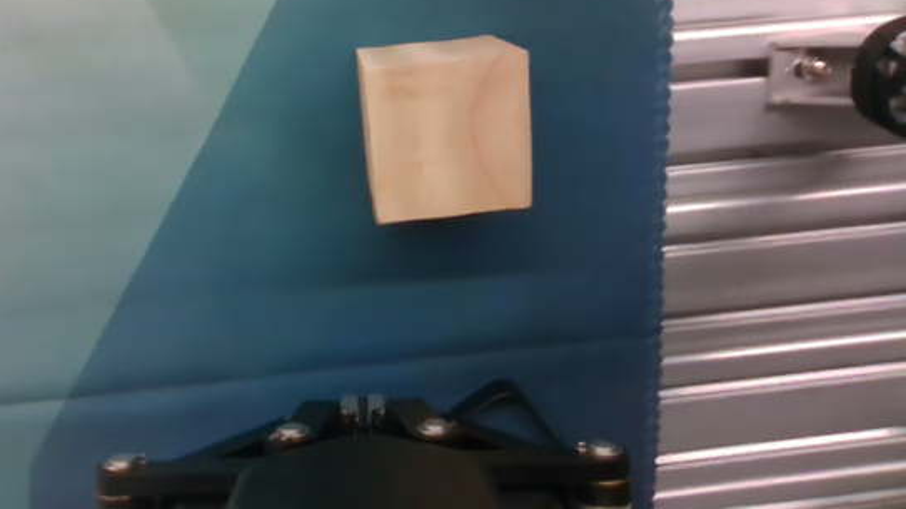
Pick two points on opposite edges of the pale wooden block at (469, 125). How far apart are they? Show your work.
Actual size ≈ 6.0 cm
Edges: (364, 136), (530, 120)
Apparent size = sqrt((530 - 364)^2 + (136 - 120)^2) = 167 px
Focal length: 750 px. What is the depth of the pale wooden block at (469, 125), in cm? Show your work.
Distance = focal length * actual size / apparent size = 750 * 6.0 / 167 = 26.9 cm
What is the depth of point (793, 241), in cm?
36.3
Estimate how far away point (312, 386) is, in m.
0.36
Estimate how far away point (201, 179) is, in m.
0.33
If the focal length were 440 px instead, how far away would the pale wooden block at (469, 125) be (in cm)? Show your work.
Distance = focal length * actual size / apparent size = 440 * 6.0 / 167 = 15.8 cm
